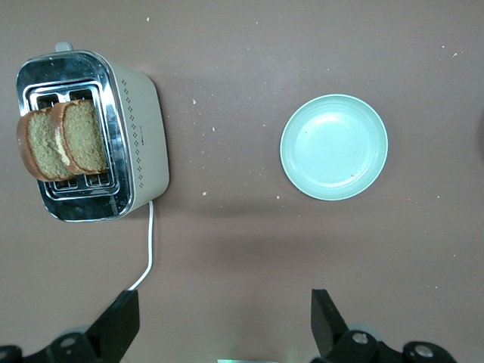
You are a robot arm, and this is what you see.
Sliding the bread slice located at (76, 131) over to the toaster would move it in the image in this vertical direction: up.
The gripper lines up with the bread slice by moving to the left.
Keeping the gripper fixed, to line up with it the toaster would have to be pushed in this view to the right.
